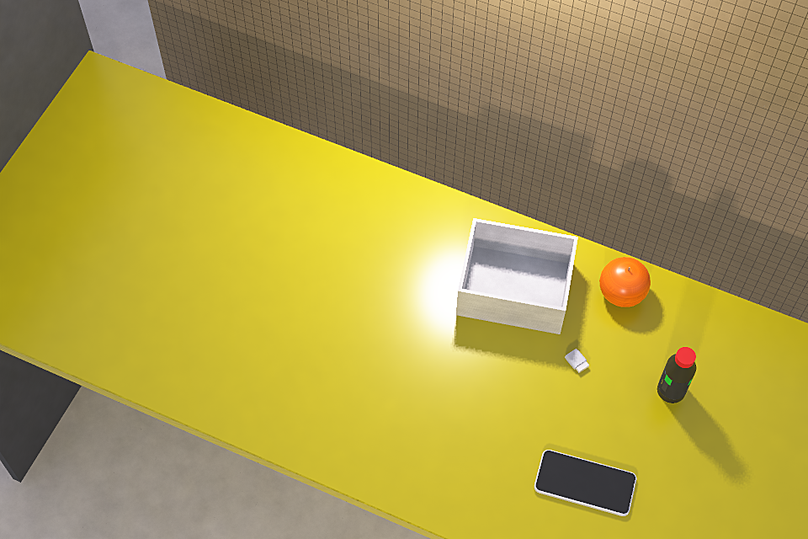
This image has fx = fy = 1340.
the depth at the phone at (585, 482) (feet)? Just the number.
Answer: 6.8
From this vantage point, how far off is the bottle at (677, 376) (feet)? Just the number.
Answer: 6.8
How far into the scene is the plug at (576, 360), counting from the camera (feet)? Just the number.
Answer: 7.1
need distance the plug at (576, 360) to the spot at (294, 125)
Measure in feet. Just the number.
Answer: 3.1
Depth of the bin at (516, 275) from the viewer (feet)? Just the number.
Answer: 7.4
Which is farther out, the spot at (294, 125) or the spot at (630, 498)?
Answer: spot at (294, 125)
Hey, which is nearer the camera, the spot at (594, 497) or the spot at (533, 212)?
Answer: spot at (594, 497)
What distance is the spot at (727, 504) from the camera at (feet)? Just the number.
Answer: 6.8
